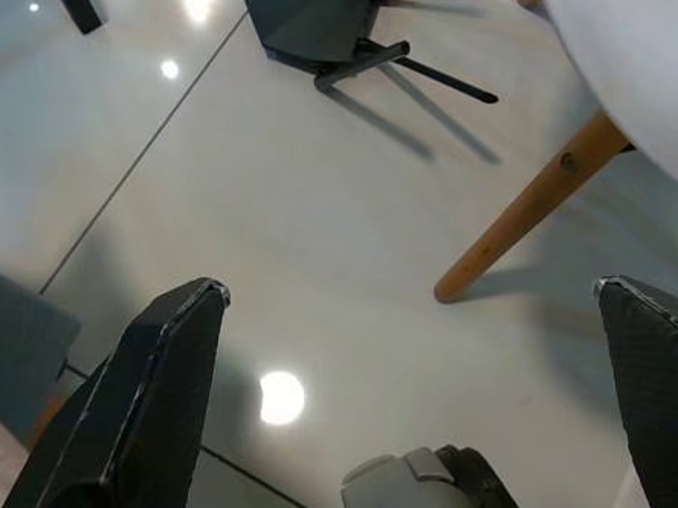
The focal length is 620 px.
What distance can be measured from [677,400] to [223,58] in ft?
2.498

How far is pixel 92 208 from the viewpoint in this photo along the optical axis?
707 millimetres

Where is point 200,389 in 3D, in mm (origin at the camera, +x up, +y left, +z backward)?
(-21, 21, -97)

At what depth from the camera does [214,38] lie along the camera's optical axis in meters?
0.781

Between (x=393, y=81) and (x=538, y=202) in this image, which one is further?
(x=393, y=81)

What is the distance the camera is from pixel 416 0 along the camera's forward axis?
2.581ft

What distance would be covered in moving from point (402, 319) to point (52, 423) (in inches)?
21.68

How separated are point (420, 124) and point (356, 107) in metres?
0.079

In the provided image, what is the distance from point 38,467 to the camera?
0.227 feet

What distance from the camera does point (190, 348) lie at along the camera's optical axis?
91 millimetres

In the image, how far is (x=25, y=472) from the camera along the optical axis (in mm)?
70

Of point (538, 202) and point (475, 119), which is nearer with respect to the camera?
point (538, 202)

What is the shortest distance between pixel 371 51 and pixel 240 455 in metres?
0.479

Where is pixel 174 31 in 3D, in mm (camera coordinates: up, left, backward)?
(282, 208, -790)

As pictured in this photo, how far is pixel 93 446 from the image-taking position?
0.229ft

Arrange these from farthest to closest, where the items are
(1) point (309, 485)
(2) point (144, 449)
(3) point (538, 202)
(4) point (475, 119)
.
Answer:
(4) point (475, 119)
(1) point (309, 485)
(3) point (538, 202)
(2) point (144, 449)

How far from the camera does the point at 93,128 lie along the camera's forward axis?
74.9 cm

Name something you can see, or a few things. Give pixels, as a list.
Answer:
- floor (321, 221)
